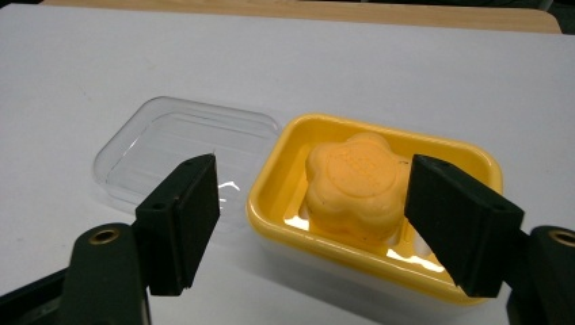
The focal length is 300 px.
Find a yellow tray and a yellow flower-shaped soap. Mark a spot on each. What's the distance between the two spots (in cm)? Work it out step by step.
Yellow tray: at (393, 264), depth ≈ 13.6 cm
Yellow flower-shaped soap: at (358, 174), depth ≈ 15.6 cm
Offset in the image plane ≈ 4.3 cm
Depth offset = 15.6 - 13.6 = 2.0 cm
Straight-line distance = √(offset in the image plane² + depth offset²) = √(4.3² + 2.0²) = 4.7 cm
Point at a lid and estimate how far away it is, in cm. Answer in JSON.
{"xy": [176, 130], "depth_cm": 25.9}
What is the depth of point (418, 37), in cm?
30.7
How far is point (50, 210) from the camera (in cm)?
22.1
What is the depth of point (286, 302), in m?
0.165
